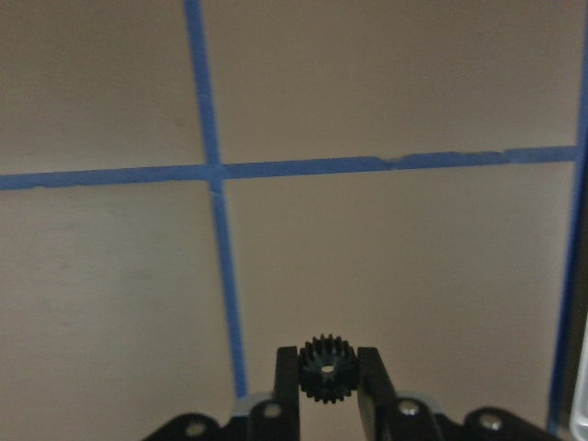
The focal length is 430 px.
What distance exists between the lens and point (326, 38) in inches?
10.03

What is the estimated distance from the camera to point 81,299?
30.3 cm

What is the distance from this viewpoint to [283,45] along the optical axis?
25.6 cm

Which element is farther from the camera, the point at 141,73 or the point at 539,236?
the point at 539,236

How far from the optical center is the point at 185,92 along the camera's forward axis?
0.862 ft

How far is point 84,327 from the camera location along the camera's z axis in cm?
30.9

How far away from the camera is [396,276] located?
300 millimetres

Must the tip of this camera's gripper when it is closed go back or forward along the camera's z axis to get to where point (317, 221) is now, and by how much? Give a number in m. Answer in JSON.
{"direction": "forward", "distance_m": 0.128}

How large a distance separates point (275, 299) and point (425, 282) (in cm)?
10.7

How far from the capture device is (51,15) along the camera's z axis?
0.25 meters

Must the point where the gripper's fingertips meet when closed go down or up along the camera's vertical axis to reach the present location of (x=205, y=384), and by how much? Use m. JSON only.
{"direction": "down", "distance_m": 0.067}

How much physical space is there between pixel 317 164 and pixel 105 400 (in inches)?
9.52

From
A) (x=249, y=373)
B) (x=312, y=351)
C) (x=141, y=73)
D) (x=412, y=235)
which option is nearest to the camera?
(x=312, y=351)

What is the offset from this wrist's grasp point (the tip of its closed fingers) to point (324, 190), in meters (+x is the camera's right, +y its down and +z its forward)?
(0.007, -0.077, 0.121)

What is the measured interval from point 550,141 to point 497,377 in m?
0.18

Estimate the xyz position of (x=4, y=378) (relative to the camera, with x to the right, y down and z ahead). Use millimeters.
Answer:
(-221, 119, 321)

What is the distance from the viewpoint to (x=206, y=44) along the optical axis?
255 mm

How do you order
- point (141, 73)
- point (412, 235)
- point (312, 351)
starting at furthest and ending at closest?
1. point (412, 235)
2. point (141, 73)
3. point (312, 351)

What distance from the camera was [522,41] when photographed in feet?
0.84

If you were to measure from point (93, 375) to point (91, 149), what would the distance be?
170mm

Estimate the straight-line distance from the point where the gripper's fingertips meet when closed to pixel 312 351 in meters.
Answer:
0.02

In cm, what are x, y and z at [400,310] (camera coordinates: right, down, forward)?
(7.5, 6.5, 30.8)

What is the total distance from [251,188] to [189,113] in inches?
2.38

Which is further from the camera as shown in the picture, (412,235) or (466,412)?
(466,412)

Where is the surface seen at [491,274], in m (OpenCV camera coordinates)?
(0.138, 0.038, 0.301)

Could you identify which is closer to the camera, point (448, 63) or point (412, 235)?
point (448, 63)

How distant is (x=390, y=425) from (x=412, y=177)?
0.662 ft
